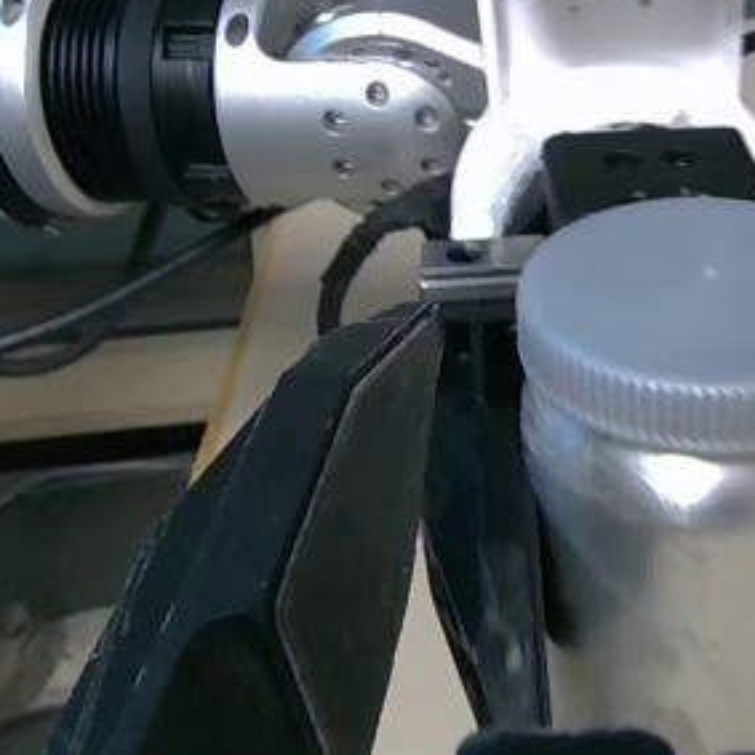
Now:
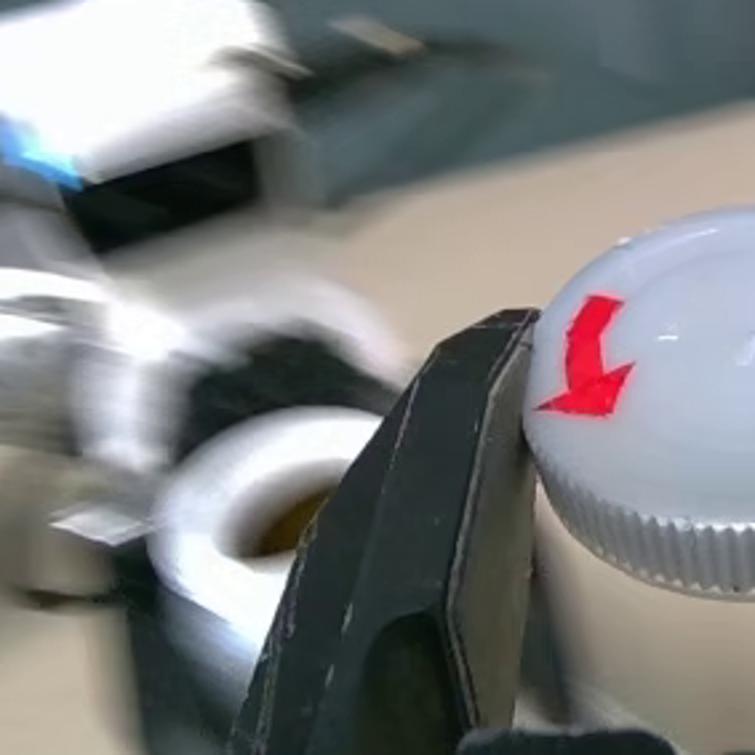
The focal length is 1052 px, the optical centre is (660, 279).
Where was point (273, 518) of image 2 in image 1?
hidden
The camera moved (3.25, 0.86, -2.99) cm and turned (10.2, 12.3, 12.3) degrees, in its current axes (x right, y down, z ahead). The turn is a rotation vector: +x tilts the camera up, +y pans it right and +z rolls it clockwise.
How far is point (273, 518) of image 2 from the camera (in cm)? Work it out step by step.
In image 1: hidden, so can't triangulate
Depth by eye ≈ 18.2 cm
